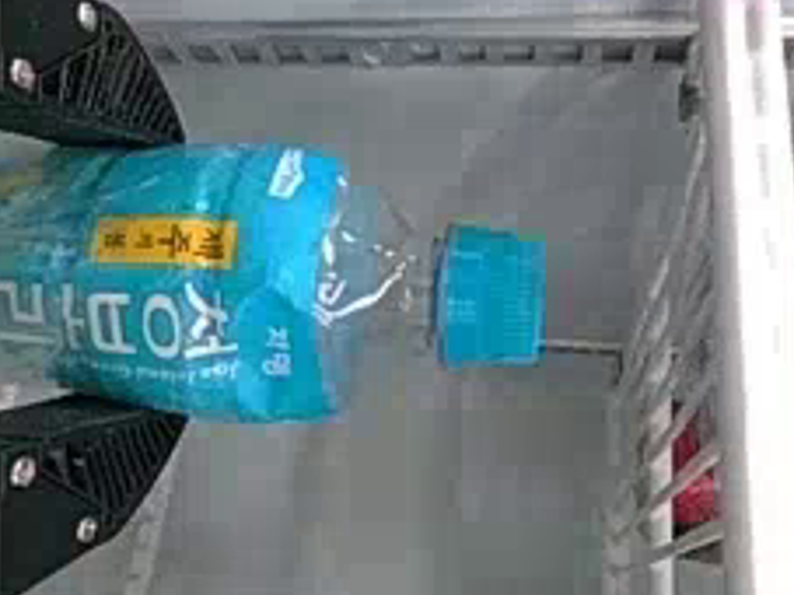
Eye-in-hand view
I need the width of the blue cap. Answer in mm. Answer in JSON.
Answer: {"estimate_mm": 26}
